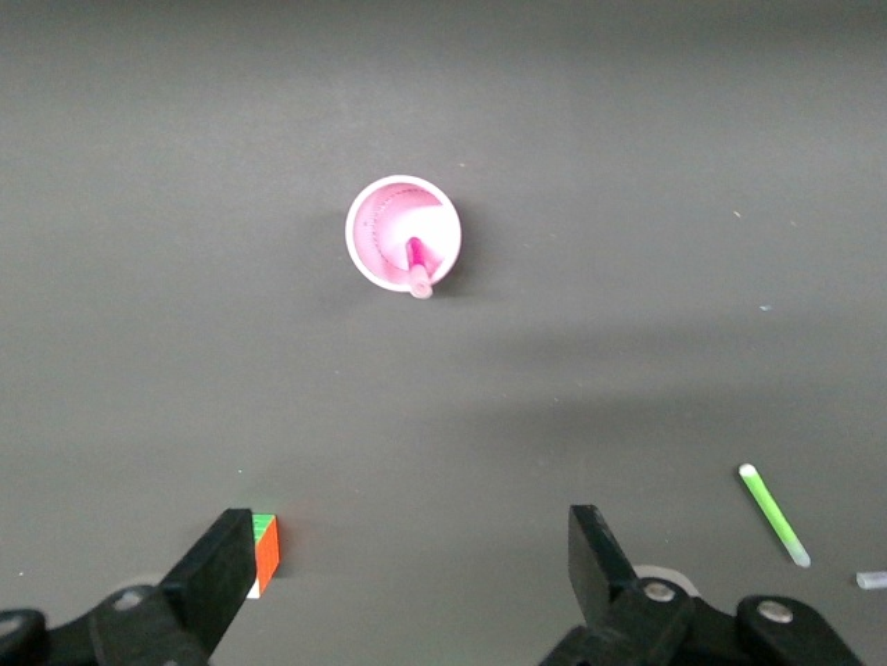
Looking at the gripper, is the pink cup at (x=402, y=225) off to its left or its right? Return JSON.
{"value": "left"}
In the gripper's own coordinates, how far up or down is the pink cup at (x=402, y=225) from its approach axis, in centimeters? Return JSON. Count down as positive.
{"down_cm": -13.9}
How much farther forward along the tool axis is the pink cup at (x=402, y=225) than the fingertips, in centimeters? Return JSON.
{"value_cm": 36.5}
